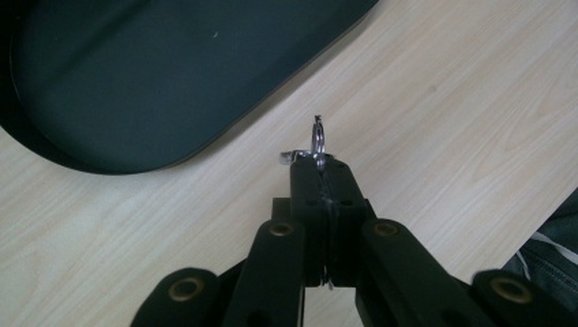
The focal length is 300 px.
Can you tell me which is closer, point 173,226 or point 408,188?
point 173,226

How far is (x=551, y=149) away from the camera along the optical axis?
0.843 ft

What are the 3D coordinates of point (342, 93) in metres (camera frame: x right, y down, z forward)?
(0.042, -0.054, 0.227)

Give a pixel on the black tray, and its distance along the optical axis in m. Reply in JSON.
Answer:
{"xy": [135, 82], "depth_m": 0.203}

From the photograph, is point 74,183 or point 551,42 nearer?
point 74,183

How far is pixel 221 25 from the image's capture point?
212 mm

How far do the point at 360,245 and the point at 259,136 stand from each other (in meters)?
0.15

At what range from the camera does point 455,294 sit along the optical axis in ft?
0.17

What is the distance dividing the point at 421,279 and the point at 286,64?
19.1 centimetres

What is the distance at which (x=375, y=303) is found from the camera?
68mm

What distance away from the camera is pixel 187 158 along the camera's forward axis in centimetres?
20.2

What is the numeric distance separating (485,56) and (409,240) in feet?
0.82

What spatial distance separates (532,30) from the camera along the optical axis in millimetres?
253

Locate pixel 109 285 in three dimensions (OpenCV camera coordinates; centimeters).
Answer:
(-12.2, 8.4, 20.0)

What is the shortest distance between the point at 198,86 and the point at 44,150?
0.335 feet

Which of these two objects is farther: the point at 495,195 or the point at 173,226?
the point at 495,195

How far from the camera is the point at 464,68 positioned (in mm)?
243

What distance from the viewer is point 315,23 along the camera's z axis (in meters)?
0.22
